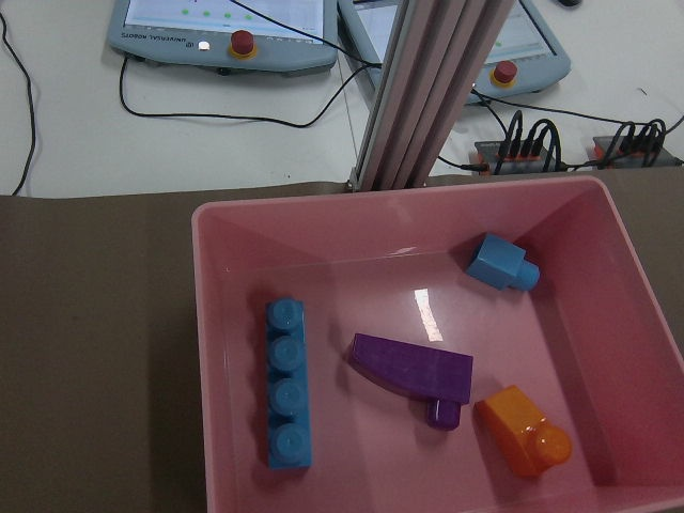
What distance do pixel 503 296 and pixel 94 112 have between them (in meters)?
0.54

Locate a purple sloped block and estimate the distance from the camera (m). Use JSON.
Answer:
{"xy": [412, 369], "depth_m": 0.384}

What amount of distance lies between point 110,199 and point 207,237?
0.489 feet

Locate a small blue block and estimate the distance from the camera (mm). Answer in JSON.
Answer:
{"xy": [501, 264], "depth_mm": 435}

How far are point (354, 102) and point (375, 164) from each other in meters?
0.29

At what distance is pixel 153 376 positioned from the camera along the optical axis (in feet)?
1.28

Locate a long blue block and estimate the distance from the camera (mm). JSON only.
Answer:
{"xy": [290, 381], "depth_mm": 363}

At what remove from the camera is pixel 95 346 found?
395 millimetres

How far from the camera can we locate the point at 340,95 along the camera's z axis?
2.248 ft

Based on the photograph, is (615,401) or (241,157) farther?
(241,157)

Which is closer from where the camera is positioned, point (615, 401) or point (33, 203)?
point (615, 401)

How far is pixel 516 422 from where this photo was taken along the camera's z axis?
373 mm

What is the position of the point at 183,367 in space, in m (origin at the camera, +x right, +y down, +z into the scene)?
(-0.127, 0.086, 0.398)

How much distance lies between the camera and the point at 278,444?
1.131ft

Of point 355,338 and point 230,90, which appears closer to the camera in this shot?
point 355,338

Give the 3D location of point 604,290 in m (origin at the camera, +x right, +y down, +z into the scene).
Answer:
(0.214, 0.025, 0.406)

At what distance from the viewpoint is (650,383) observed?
367 mm

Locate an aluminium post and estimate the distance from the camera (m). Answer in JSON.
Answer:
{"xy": [417, 96], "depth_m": 0.355}

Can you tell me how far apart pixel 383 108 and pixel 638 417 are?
30.5cm

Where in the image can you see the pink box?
(215, 354)

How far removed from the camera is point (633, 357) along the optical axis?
15.01 inches

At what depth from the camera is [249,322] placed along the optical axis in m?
0.42
